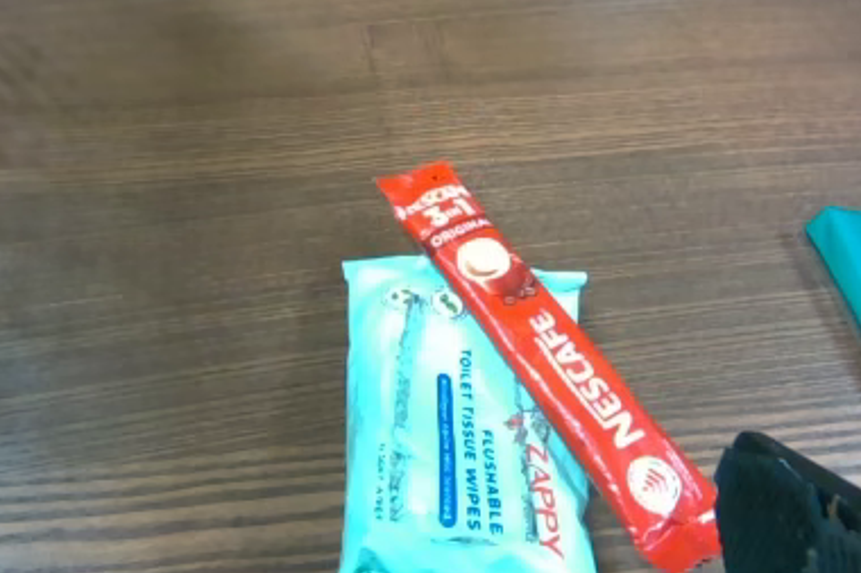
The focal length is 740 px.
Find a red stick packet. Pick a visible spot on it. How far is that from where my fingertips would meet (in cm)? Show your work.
Where the fingertips would meet: pixel (335, 477), depth: about 9.5 cm
Red stick packet: pixel (653, 485), depth: about 19.9 cm
Forward = object depth - fingertip depth = 19.9 - 9.5 = 10.4 cm
Right of the fingertips: about 8.5 cm
Down from the fingertips: about 3.9 cm
Distance = sqrt(forward^2 + right^2 + down^2) = sqrt(10.4^2 + 8.5^2 + 3.9^2) = 14.0 cm
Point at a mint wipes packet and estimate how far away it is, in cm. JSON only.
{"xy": [467, 542], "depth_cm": 18.8}
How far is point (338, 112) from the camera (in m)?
0.338
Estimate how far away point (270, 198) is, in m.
0.305
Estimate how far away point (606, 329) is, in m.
0.271
